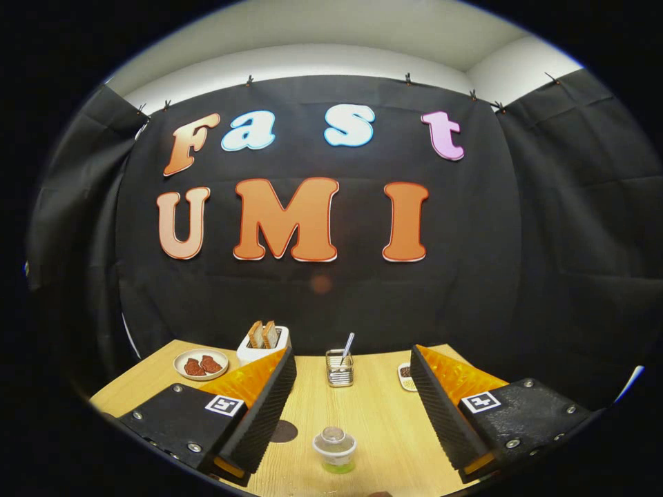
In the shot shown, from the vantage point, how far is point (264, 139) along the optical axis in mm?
713

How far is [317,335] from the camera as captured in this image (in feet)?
2.317

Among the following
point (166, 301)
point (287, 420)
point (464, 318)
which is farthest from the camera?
point (166, 301)

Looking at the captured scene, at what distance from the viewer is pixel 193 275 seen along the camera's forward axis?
0.746 metres

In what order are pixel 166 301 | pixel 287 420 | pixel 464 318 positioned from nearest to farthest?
1. pixel 287 420
2. pixel 464 318
3. pixel 166 301

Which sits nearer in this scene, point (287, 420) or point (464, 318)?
point (287, 420)

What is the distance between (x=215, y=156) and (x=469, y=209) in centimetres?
97.1

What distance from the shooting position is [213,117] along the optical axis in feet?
2.416

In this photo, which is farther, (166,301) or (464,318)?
(166,301)

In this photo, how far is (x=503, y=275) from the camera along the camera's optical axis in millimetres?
664

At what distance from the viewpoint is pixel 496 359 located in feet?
2.147

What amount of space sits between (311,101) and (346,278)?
0.782 meters

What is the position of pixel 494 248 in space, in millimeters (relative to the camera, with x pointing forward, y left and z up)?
(671, -587, 5)

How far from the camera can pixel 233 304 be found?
0.731 metres

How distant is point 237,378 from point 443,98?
3.873 feet

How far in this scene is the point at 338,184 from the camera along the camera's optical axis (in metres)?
0.691

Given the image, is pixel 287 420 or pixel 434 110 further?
pixel 434 110

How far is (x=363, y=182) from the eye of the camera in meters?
0.689

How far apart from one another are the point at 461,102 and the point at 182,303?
5.205ft

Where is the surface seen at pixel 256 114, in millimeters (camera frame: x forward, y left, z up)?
(721, 316, 618)

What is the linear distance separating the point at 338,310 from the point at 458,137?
0.890 meters

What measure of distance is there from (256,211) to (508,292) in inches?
38.60

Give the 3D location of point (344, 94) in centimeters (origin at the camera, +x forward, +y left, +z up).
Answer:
(70.9, -3.0, 71.8)
